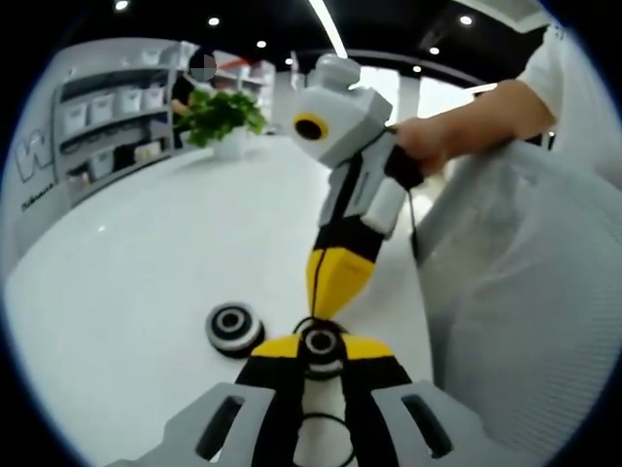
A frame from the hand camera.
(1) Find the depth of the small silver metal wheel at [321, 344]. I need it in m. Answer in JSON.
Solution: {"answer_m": 0.117}
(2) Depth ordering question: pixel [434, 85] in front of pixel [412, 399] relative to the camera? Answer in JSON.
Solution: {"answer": false}
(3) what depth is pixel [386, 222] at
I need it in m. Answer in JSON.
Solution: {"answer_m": 0.117}
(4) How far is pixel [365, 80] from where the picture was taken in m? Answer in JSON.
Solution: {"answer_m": 3.741}
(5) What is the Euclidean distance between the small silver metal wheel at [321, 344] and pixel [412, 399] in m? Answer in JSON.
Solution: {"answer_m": 0.076}
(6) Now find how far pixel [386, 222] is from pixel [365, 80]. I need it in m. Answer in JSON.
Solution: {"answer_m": 5.343}
